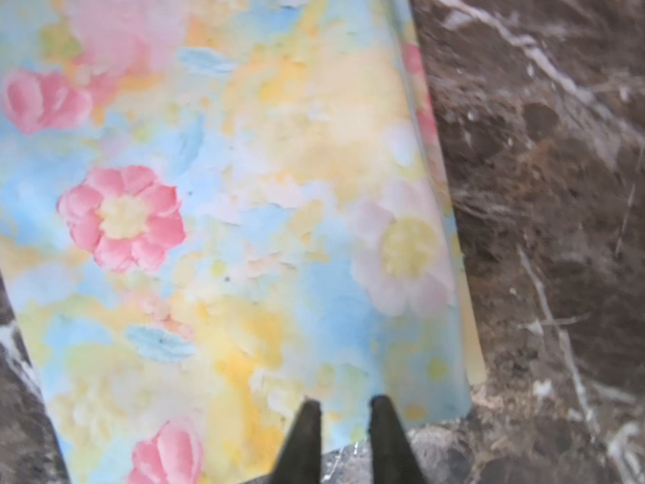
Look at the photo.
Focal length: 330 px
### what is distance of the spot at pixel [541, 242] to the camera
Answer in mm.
147 millimetres

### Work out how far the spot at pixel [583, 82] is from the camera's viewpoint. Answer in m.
0.142 metres

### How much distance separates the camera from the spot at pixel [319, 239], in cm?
14.0 centimetres

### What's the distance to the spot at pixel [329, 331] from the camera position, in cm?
13.3 centimetres

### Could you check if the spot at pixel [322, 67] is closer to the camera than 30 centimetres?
yes

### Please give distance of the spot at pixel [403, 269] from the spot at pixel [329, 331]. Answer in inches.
1.5 inches

